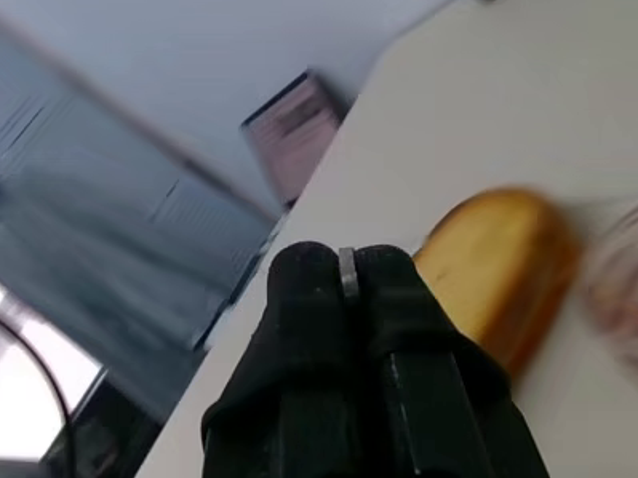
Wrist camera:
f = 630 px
What is the distance between the camera and pixel 461,269? Report lengths in centimeters.
=> 35 cm
Guess how far pixel 622,187 is from the lens. Report lengths in centimeters.
=> 34 cm
Find the distance between pixel 531,350 and the camera. Report lengths in centimeters.
=> 32 cm
Depth to pixel 301,13, please. Report lengths in centimeters.
=> 95 cm
Let me know the depth of pixel 395,402. Report lengths in centimeters.
=> 6 cm
